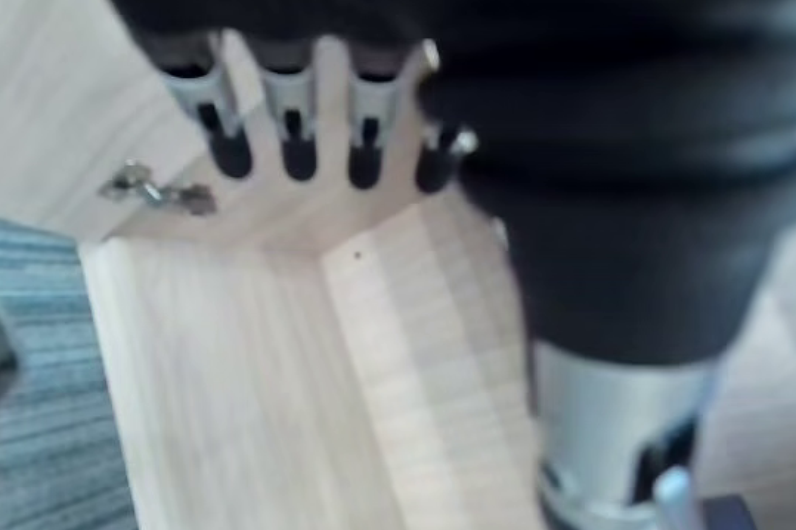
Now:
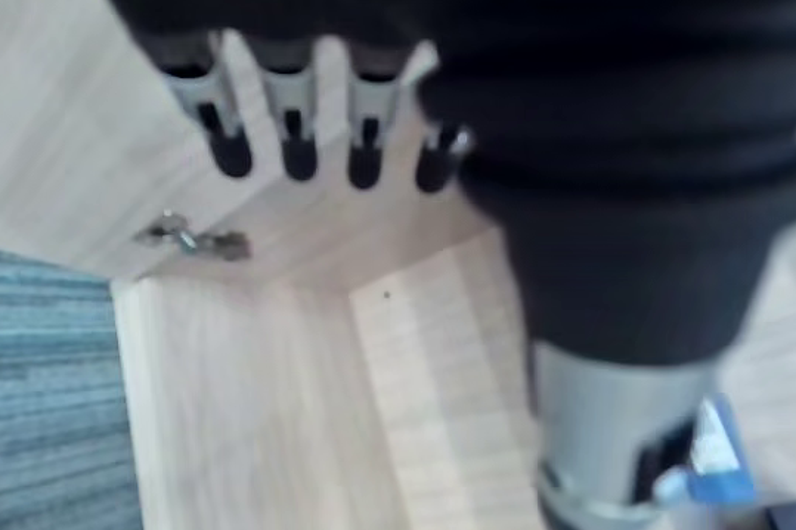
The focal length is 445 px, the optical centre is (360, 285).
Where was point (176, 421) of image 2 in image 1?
[153, 374]
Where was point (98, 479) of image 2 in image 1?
[79, 434]
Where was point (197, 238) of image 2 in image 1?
[161, 190]
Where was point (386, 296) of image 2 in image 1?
[356, 256]
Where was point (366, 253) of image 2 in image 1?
[334, 210]
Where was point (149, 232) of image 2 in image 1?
[113, 185]
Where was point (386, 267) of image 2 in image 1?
[354, 227]
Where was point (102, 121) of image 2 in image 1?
[58, 61]
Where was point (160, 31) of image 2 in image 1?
on the gripper
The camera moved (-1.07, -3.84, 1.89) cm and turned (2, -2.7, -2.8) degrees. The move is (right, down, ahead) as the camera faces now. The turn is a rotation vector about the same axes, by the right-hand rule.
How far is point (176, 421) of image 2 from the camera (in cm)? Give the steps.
Match in image 1: (153, 374)
Lens distortion: small
Without the rotation = (153, 374) rotated by (-2, 2.7, 2.8) degrees = (172, 379)
Shift in y = 379 − 421 = -42 px
Pixels from centre = 379 − 285 = 94 px
Depth = (focal length × move down − pixels from centre × move ahead) ÷ shift = (445 × (-3.84) − 94 × 1.89) ÷ (-42) = (-1708.8 − 177.66) ÷ (-42) = -1886.46 ÷ (-42) = 44.9 cm
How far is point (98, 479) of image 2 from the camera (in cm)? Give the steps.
Match in image 1: (79, 434)
Lens distortion: small
Without the rotation = (79, 434) rotated by (-2, 2.7, 2.8) degrees = (97, 434)
Shift in y = 434 − 479 = -45 px
Pixels from centre = 434 − 285 = 149 px
Depth = (focal length × move down − pixels from centre × move ahead) ÷ shift = (445 × (-3.84) − 149 × 1.89) ÷ (-45) = (-1708.8 − 281.61) ÷ (-45) = -1990.41 ÷ (-45) = 44.2 cm
